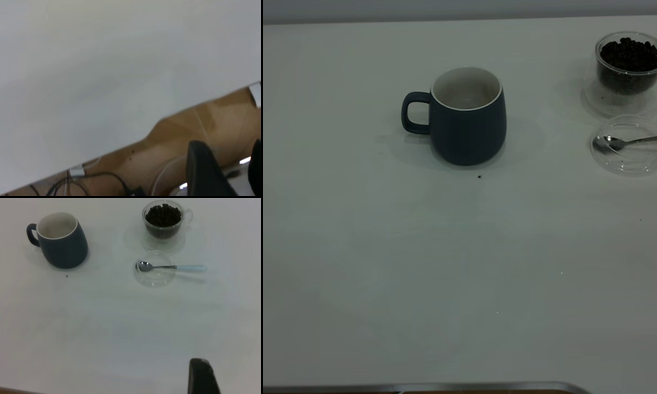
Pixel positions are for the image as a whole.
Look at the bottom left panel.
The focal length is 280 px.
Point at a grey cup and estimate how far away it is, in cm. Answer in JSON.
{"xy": [60, 240], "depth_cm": 53.5}
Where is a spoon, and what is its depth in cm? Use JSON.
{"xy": [172, 267], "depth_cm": 59.6}
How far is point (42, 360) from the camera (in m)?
0.500
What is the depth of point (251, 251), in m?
0.610
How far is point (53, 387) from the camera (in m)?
0.474
